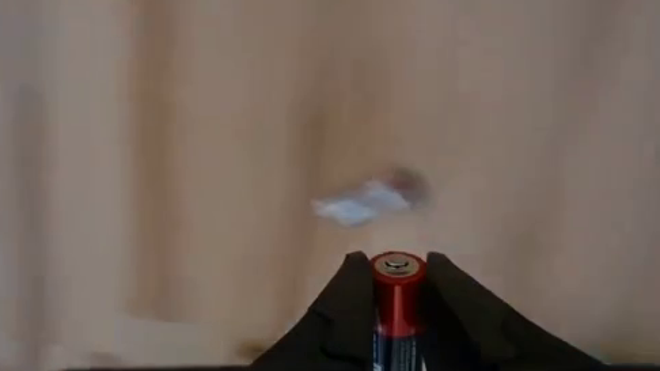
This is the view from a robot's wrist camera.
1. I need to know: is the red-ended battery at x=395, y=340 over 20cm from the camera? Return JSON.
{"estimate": false}
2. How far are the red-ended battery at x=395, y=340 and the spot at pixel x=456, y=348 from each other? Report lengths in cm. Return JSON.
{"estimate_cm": 2.1}
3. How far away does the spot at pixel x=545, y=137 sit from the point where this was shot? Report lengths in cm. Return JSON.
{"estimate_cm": 21.3}
